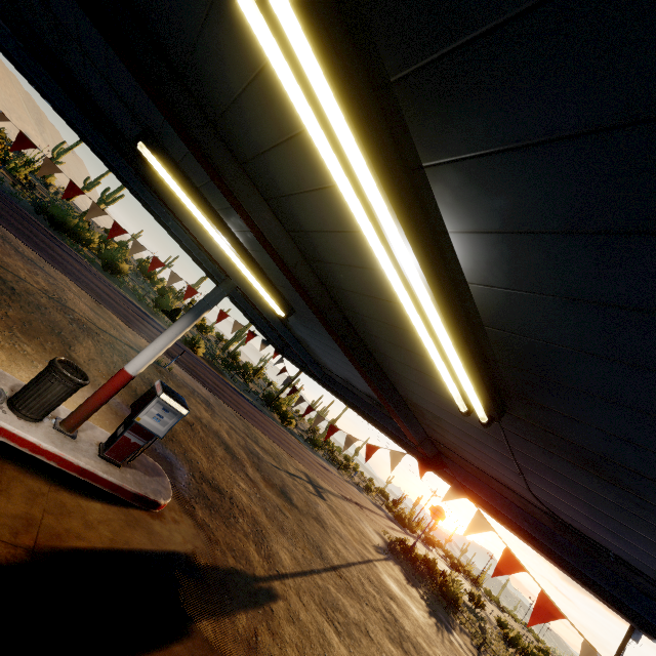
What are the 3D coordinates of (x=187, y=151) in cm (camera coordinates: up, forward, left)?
(185, 344, 148)

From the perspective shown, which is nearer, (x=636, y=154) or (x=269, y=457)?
(x=636, y=154)

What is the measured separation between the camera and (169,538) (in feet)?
19.5

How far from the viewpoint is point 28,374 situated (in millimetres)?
6547

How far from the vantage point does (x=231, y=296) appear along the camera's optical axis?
8.91 m

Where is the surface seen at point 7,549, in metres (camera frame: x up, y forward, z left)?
(-2.42, 3.58, 3.49)

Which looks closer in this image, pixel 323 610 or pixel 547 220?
pixel 547 220

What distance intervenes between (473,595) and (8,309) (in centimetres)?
4705

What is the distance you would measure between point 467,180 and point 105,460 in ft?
23.4

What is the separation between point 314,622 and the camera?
7.53 metres

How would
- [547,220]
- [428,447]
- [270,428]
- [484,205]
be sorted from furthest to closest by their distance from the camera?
[270,428] → [428,447] → [484,205] → [547,220]

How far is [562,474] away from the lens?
260 cm

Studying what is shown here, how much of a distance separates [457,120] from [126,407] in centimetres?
1005

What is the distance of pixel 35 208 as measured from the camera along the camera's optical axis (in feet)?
68.4

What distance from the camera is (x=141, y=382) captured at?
35.9 ft

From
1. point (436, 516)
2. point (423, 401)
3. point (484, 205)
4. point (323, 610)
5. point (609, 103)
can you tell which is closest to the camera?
point (609, 103)

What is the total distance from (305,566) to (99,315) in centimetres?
1186

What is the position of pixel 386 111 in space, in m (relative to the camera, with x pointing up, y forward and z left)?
(0.87, 1.31, -0.24)

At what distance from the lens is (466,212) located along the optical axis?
54.9 inches

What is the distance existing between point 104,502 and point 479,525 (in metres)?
5.73

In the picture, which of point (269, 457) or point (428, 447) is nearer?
point (428, 447)

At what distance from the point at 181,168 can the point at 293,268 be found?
7.26ft

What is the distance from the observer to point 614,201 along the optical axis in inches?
38.3
